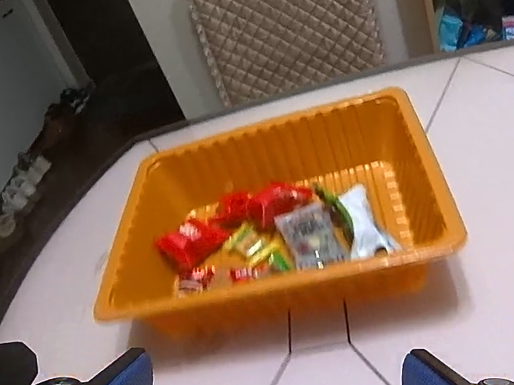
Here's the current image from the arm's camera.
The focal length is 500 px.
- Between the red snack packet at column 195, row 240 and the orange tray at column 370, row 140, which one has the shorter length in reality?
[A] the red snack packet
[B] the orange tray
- [A] the red snack packet
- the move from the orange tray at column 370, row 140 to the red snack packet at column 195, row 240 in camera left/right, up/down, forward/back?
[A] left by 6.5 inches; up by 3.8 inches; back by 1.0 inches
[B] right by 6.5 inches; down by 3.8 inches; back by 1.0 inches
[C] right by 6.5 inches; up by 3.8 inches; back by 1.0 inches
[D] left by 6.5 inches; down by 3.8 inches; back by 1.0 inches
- [D] left by 6.5 inches; down by 3.8 inches; back by 1.0 inches
